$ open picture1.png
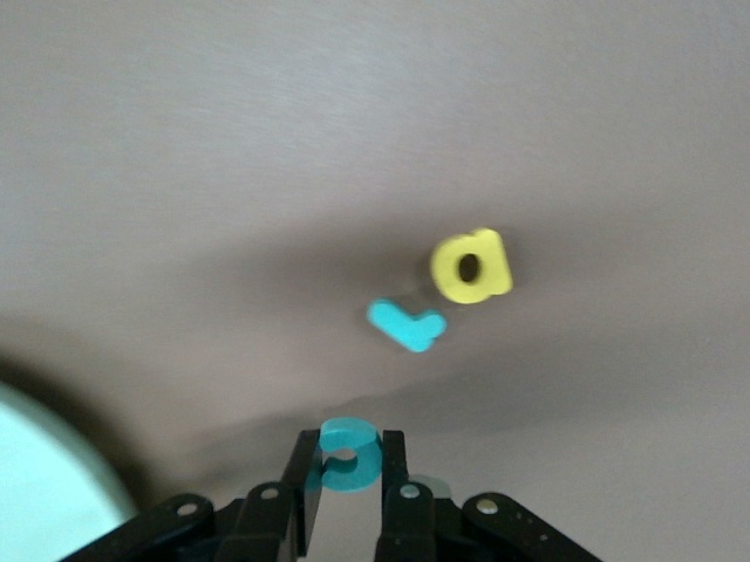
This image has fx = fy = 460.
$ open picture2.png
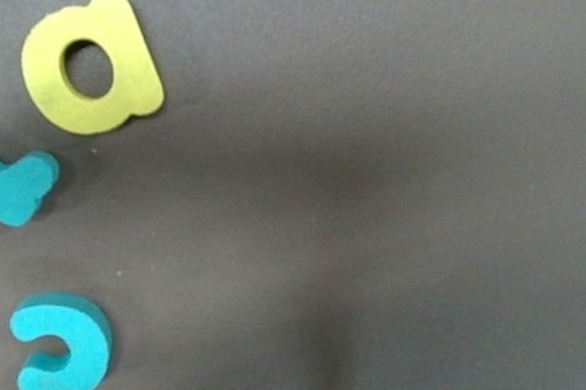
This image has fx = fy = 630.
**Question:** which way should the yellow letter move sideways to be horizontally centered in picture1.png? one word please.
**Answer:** Left.

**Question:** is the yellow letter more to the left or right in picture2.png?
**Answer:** Left.

